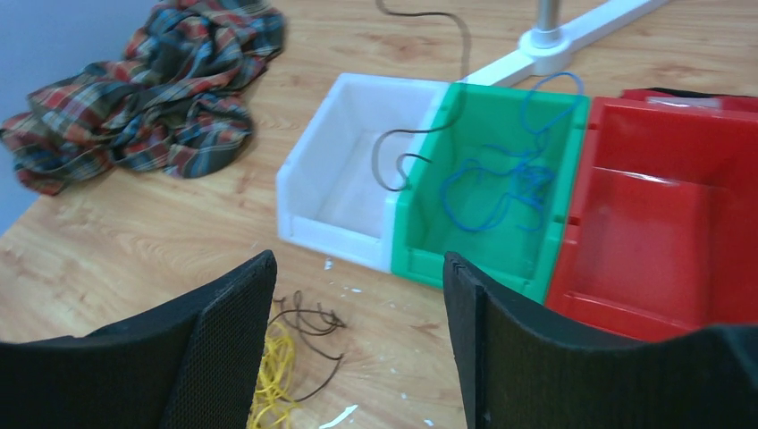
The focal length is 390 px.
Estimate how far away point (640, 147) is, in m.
0.325
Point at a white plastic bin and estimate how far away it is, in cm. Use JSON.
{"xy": [335, 207], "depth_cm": 41.3}
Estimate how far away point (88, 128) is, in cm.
48.7
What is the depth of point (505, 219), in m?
0.359
